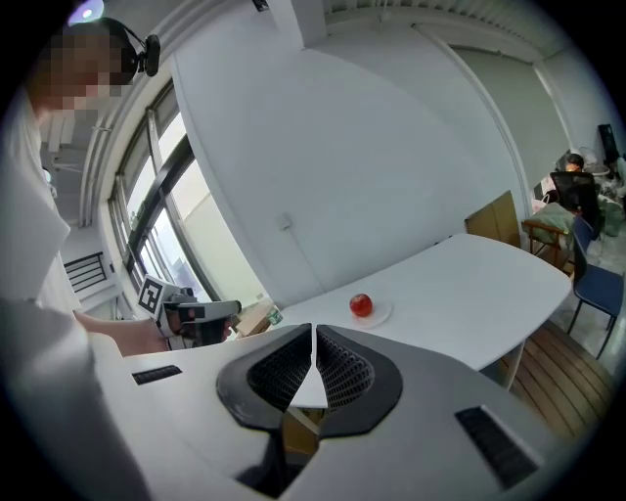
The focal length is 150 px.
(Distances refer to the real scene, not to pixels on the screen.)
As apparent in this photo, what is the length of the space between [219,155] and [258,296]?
1231 mm

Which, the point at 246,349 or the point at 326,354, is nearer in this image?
the point at 246,349

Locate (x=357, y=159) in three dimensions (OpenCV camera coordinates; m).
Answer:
(0.236, -0.506, 0.731)

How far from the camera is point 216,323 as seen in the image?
23.1 centimetres

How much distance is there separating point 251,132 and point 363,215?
2.871ft

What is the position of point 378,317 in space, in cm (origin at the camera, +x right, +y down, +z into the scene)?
(21.0, 22.1, 44.8)

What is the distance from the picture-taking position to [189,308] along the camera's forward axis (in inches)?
7.45

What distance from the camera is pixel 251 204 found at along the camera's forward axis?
0.87 metres

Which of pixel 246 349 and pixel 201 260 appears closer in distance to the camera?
pixel 246 349

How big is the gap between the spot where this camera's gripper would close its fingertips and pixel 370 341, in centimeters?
5.0

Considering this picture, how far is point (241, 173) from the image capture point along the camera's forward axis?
2.723 ft

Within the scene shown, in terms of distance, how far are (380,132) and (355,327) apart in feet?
3.24

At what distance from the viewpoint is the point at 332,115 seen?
0.68 m

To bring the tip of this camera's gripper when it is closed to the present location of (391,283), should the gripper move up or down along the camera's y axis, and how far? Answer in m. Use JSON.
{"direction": "down", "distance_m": 0.084}

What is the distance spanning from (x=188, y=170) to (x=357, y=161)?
1.72 meters

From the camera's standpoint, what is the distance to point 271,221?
87.8 cm

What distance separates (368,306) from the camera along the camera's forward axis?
0.47 meters

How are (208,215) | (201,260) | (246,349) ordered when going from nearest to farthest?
(246,349) → (208,215) → (201,260)

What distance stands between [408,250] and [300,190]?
72.6 centimetres

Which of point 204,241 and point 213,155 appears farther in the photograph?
point 204,241

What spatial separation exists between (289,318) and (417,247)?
0.86 meters

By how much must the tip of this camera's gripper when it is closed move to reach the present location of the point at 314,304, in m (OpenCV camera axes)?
(0.005, 0.244, 0.685)

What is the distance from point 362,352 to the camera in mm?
63

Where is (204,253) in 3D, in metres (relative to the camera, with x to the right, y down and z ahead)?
(-1.169, 0.030, 1.368)

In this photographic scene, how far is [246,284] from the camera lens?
1.34 m

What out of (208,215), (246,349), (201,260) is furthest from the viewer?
(201,260)

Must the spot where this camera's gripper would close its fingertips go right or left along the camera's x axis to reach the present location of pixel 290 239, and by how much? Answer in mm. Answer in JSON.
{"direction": "left", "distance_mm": 143}
